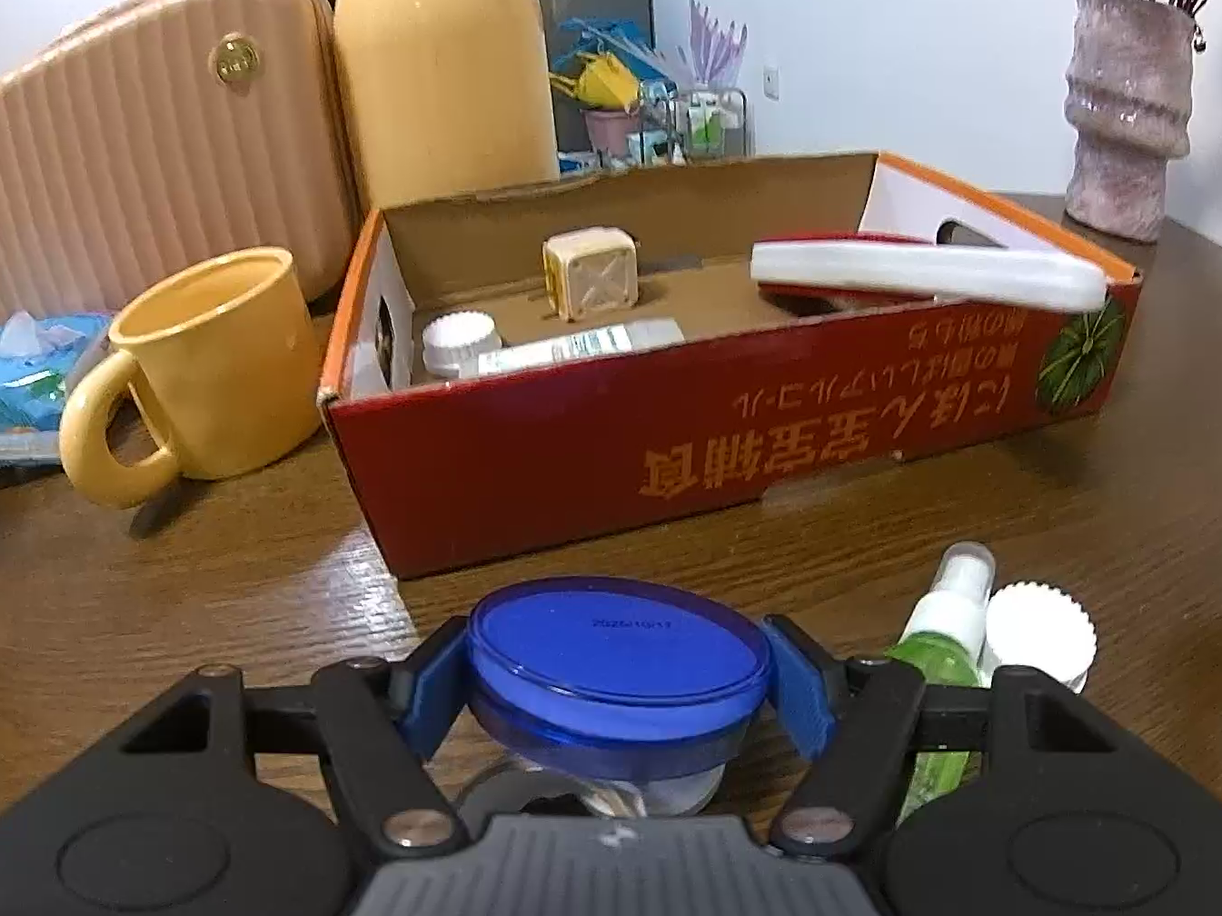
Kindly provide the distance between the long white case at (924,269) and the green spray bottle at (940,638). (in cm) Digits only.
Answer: 13.8
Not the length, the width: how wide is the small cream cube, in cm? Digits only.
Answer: 4.9
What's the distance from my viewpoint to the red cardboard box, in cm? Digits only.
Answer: 21.1
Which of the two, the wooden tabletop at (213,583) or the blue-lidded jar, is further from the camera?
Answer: wooden tabletop
